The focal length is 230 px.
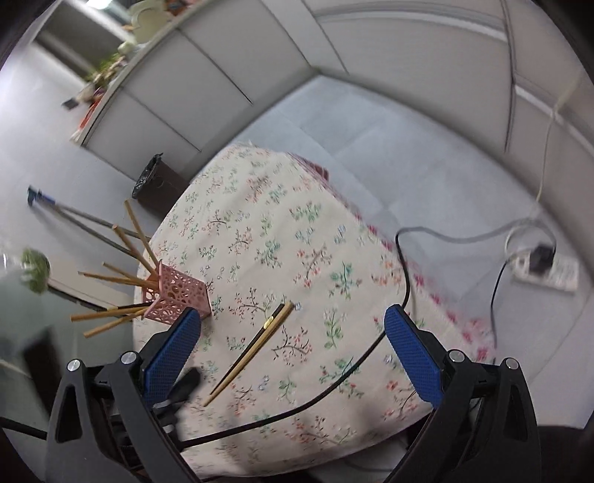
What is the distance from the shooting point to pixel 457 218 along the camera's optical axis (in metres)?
0.443

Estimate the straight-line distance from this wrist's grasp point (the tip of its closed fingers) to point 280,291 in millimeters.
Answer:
178

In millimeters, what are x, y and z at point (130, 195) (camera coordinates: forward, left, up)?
(1017, 903, 280)

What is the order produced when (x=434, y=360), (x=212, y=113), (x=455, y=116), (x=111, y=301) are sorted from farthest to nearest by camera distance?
(x=212, y=113) → (x=111, y=301) → (x=455, y=116) → (x=434, y=360)

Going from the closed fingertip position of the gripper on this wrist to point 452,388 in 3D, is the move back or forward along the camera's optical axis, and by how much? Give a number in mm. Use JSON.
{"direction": "back", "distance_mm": 81}

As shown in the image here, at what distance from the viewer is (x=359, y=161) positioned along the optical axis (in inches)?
26.20

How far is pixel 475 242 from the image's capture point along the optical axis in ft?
1.311

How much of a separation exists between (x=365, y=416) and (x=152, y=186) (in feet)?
3.918

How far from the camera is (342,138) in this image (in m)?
0.747

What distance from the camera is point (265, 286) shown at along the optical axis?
322 mm

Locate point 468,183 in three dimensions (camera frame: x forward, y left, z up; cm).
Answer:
(44.8, -45.4, 16.1)

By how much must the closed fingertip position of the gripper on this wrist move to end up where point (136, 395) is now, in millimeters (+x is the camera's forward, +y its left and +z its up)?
(-84, 48, -8)

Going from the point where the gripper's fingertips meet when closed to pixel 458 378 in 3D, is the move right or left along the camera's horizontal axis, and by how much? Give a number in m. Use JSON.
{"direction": "right", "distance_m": 0.054}

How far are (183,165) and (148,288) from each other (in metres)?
1.088

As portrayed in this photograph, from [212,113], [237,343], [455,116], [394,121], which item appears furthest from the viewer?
[212,113]

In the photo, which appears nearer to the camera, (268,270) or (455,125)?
(268,270)

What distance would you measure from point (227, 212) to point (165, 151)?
39.40 inches

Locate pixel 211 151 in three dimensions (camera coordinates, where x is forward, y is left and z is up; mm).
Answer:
(1206, 482, 556)

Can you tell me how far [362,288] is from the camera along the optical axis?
246 millimetres

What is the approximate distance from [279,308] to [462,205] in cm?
49.2

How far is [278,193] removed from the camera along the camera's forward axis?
1.268 feet

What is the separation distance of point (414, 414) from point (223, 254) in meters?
0.381

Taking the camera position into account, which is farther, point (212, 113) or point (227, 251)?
point (212, 113)

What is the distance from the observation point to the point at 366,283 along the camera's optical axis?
0.246 m

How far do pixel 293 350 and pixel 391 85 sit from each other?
84.2 centimetres

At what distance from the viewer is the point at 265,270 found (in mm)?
333

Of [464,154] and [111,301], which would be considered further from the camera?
[111,301]
